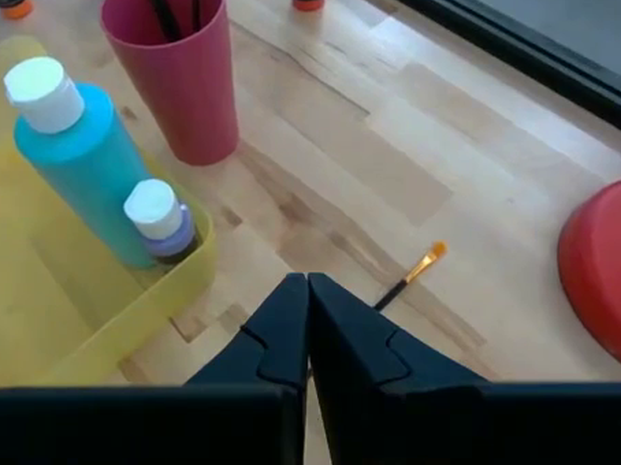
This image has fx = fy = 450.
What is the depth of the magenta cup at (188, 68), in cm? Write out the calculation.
Actual size ≈ 6.3 cm
Opposite edges: (129, 74), (230, 65)
Apparent size = sqrt((230 - 129)^2 + (74 - 65)^2) = 101 px
Depth = focal length * actual size / apparent size = 450 * 6.3 / 101 = 28.1 cm
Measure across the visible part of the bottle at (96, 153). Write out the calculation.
Actual size ≈ 4.7 cm
Opposite edges: (55, 191), (124, 128)
Apparent size = sqrt((124 - 55)^2 + (191 - 128)^2) = 93 px
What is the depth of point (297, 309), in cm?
8.3
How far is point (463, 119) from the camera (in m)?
0.366
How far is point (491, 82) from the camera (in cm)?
38.2
